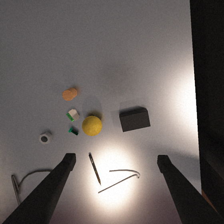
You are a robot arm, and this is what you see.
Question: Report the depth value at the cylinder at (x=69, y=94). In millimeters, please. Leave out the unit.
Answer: 413

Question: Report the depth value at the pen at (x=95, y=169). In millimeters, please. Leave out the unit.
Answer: 519

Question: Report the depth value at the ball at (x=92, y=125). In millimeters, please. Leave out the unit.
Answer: 424

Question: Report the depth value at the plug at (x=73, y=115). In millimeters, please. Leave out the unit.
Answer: 467

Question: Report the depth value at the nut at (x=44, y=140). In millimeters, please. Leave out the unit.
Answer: 492

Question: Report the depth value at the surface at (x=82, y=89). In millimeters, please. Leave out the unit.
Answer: 452

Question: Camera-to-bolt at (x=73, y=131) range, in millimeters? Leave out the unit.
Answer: 478

